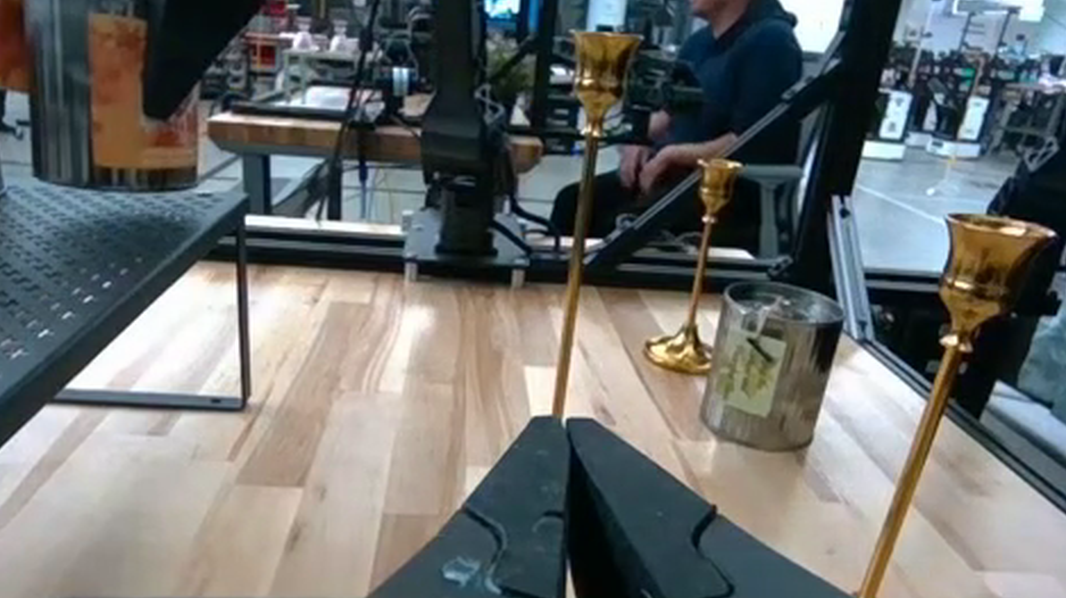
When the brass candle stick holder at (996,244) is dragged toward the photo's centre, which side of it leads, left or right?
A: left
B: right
A: left
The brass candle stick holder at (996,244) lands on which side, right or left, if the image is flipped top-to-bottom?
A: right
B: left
A: right
